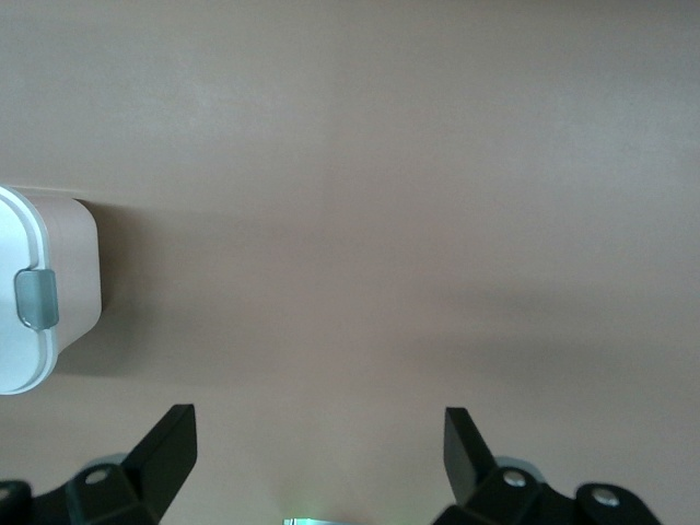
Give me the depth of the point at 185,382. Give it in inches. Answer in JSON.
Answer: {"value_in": 24.8}
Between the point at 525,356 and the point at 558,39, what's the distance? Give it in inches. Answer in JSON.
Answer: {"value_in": 16.6}
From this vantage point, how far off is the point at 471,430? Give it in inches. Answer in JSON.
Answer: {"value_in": 5.3}
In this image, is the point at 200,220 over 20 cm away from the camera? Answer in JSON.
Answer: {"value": true}
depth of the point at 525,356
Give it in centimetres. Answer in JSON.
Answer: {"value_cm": 60.9}
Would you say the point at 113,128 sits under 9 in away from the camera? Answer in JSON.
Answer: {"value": false}
